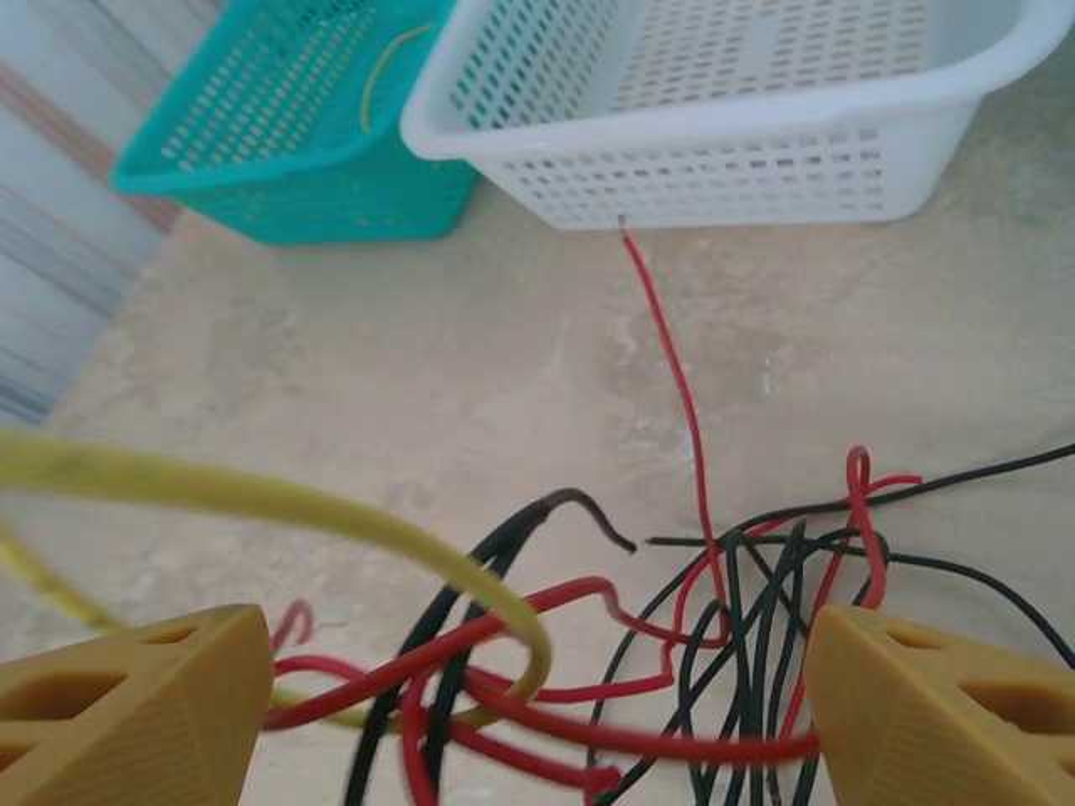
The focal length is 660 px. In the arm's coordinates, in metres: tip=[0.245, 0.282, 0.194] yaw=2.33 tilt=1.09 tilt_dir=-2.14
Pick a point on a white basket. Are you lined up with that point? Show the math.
White basket: at (659, 113)
Where the gripper would land if lowered vertically: (748, 745)
Error right in the picture ≈ 0.019 m, after correcting for the viewing angle (in raw pixels, the point is left of the landing spot)
Error up in the picture ≈ 0.202 m
Picture right, in the arm's axes = (cos(yaw), sin(yaw)) = (cos(2.33), sin(2.33)) = (-0.688, 0.725)
Picture up, in the arm's axes = (-sin(yaw), cos(yaw)) = (-0.725, -0.688)
Move = error right × picture right + error up × picture up = 0.019 × (-0.688, 0.725) + 0.202 × (-0.725, -0.688) = (-0.160, -0.125) m
New position = tip + move = (0.245, 0.282) + (-0.160, -0.125) = (0.085, 0.157) m
Distance to move = √((-0.160)² + (-0.125)²) = 0.203 m
Lined up (within 0.02 m)? 0.203 ≥ 0.02, so no
